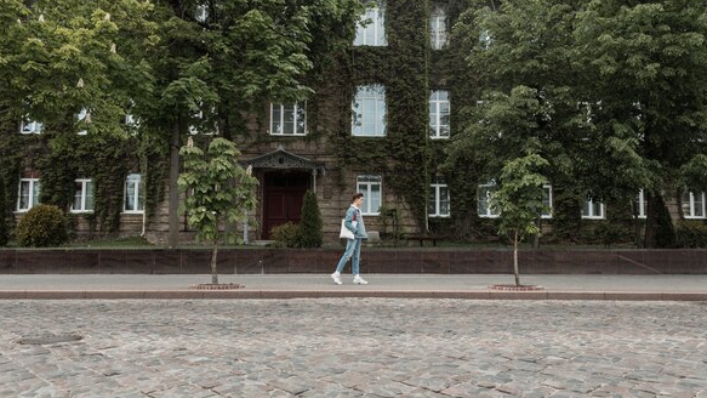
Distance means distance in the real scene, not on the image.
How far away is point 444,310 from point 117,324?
5446 millimetres

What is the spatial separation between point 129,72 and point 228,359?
1171cm

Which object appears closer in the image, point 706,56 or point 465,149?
point 706,56

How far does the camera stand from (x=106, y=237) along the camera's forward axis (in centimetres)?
2660

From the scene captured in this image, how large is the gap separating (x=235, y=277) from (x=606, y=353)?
10.9 metres

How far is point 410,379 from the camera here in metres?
5.10

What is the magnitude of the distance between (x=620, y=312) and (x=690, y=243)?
13.9m

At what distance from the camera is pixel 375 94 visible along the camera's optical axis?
27462 mm

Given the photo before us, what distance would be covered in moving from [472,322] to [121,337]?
16.3 ft

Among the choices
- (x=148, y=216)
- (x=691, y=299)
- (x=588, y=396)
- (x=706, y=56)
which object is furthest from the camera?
(x=148, y=216)

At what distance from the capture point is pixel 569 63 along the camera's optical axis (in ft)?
57.6

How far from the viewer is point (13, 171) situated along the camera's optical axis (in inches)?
1083

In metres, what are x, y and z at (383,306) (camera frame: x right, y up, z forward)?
(0.57, -2.02, 10.72)

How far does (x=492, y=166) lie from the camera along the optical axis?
19.2 m

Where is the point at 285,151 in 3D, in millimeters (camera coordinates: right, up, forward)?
(-3105, 2192, 26088)

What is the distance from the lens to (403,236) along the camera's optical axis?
79.5ft

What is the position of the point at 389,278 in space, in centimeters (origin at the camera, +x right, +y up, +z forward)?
(97, -212, 1527)

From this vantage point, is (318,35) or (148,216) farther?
(148,216)

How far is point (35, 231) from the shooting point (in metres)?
17.2

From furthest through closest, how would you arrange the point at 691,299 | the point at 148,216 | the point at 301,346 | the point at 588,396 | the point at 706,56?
the point at 148,216 > the point at 706,56 > the point at 691,299 > the point at 301,346 > the point at 588,396

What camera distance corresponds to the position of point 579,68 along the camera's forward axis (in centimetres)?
1705

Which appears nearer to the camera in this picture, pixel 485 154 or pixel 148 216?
pixel 485 154

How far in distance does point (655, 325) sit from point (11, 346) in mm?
8652
